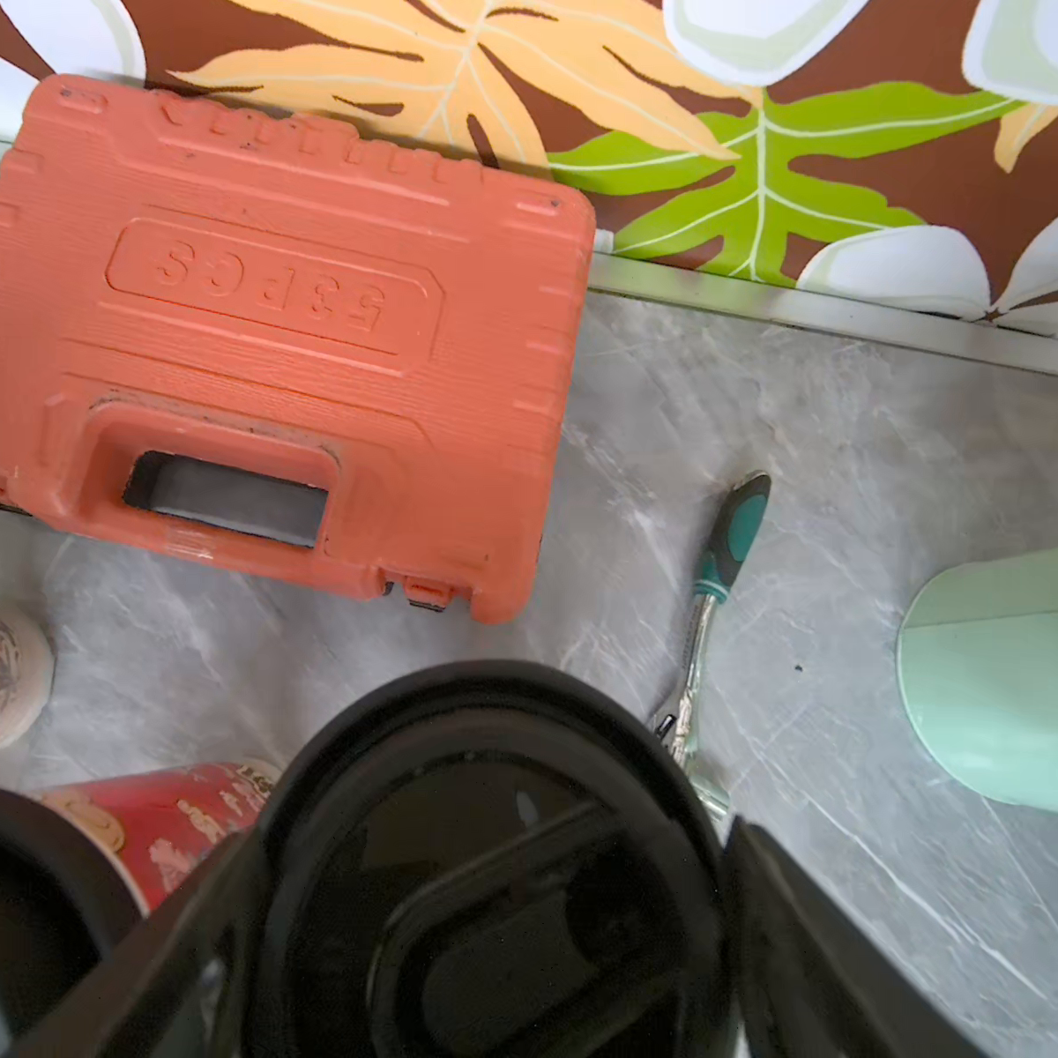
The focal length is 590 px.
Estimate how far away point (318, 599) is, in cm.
28.1
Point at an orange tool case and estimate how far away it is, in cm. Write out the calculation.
Pixel: (293, 299)
Opposite edges: (194, 560), (294, 117)
Size in the image = sqrt((294 - 194)^2 + (560 - 117)^2) = 454 px
Real size ≈ 19.1 cm
Distance from the camera = focal length * real size / size in the image = 590 * 19.1 / 454 = 24.8 cm
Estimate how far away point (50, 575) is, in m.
0.28
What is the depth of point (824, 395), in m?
0.32
